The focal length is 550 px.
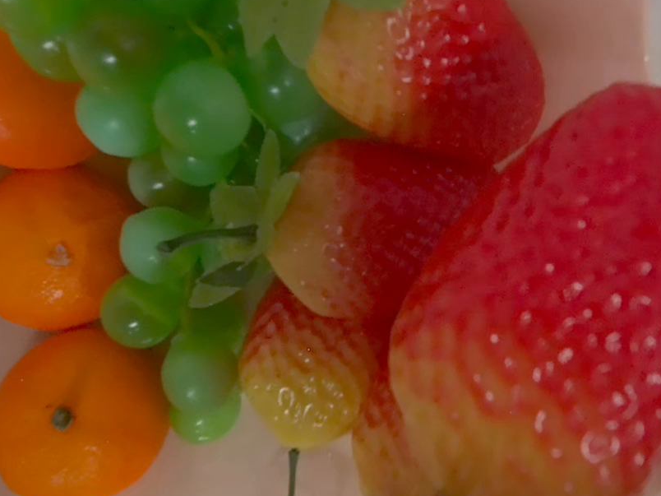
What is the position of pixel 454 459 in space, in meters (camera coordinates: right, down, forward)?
(0.017, 0.027, 0.075)

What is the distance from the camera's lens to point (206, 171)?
14.8cm

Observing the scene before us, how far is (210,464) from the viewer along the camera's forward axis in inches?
7.23

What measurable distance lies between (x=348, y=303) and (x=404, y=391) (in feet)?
0.162

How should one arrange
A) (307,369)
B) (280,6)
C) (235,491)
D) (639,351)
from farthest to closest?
(235,491)
(307,369)
(280,6)
(639,351)

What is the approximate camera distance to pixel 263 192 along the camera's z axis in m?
0.132

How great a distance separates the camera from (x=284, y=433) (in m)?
0.153

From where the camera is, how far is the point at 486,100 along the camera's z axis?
4.47 inches

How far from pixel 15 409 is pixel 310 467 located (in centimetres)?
7.7

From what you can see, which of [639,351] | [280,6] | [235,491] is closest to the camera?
[639,351]

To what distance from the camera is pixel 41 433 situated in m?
0.164

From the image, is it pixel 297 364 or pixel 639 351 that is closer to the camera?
pixel 639 351

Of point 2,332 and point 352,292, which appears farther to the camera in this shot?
point 2,332

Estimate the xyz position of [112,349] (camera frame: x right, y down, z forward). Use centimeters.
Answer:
(-5.7, 2.6, 17.1)

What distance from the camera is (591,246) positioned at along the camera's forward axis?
0.068 metres

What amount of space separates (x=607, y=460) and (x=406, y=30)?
7.8cm

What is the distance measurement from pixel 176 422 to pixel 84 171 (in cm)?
7.1

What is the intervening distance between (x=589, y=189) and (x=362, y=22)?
56mm

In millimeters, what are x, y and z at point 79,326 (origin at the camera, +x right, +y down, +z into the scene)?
(-68, 20, 177)

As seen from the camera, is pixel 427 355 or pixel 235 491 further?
pixel 235 491

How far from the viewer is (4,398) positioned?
0.555 feet

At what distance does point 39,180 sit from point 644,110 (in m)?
0.155

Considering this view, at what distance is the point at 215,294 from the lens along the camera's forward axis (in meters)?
0.157
